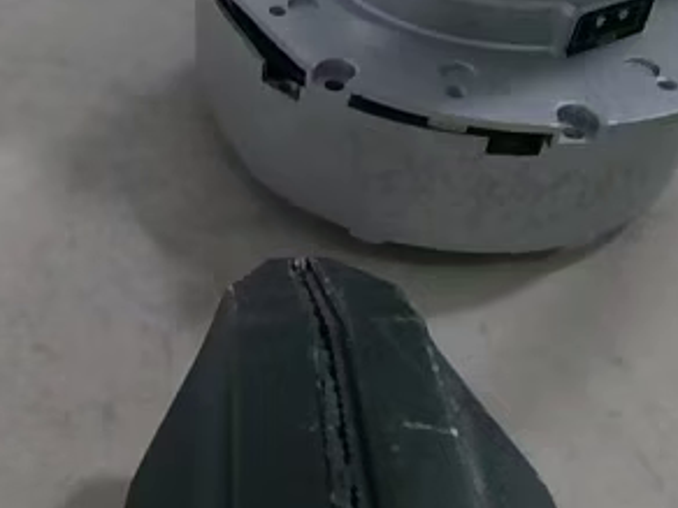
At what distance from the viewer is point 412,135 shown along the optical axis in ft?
0.410

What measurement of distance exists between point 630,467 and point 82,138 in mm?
100

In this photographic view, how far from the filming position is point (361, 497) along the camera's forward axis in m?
0.063

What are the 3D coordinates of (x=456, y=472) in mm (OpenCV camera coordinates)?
(8, 15, 66)

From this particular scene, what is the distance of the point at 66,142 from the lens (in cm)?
15.5

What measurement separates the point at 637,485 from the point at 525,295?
0.106 feet

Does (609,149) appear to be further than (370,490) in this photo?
Yes

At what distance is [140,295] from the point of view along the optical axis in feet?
0.431

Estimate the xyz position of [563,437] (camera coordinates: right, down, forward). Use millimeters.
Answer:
(28, 23, 123)

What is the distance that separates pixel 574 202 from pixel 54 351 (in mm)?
76

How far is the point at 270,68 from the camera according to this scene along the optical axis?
128 millimetres

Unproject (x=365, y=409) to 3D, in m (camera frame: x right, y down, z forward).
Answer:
(0.002, 0.012, 0.069)

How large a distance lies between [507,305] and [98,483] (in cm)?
6.5

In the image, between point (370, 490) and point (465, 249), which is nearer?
point (370, 490)

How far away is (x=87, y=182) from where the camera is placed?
0.487ft

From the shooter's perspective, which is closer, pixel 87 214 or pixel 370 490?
pixel 370 490

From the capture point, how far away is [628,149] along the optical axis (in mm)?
131

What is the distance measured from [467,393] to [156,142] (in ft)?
0.313

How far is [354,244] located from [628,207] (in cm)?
4.2

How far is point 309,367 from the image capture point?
0.073 meters

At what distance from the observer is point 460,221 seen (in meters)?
0.134
